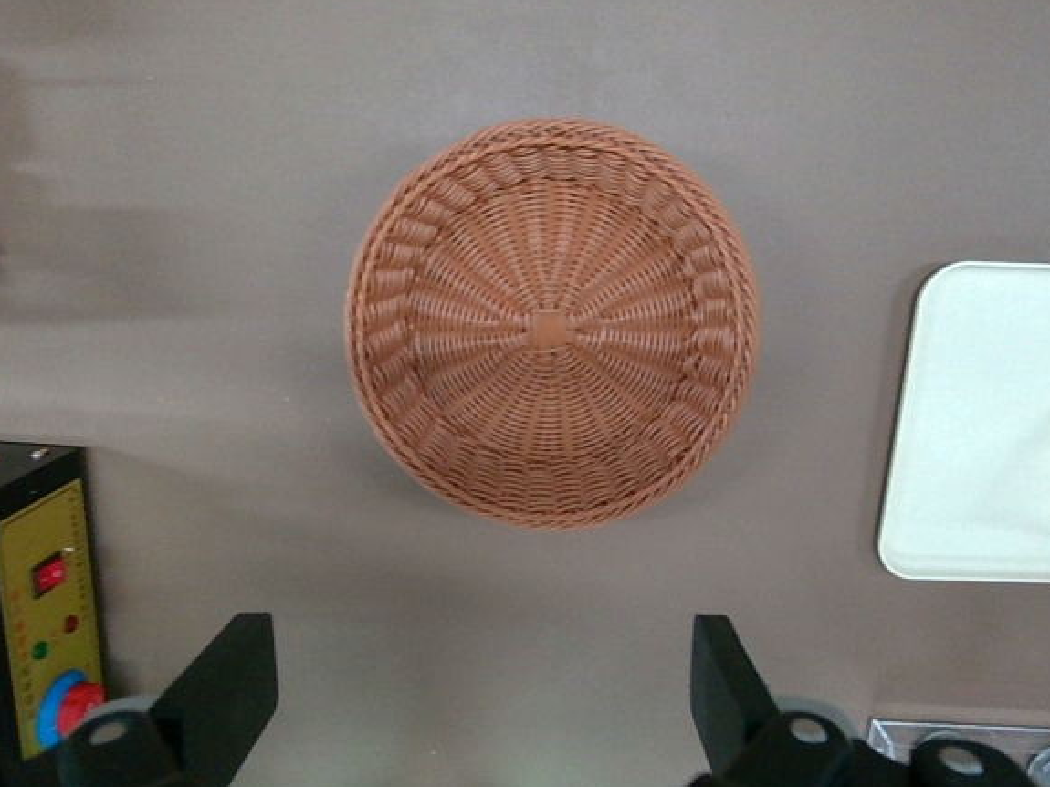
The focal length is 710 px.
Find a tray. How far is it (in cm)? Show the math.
Location: (976, 446)
Edges: (998, 580), (1007, 263)
Size in pixels = √((1007 − 998)² + (580 − 263)²) = 317 px
Physical size ≈ 26.9 cm
Depth = focal length × physical size ÷ size in pixels = 710 × 26.9 ÷ 317 = 60.2 cm
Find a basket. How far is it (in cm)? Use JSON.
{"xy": [552, 320], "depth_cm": 53.9}
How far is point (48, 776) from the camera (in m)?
0.10
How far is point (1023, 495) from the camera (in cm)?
58.5
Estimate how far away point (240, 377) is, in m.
0.57
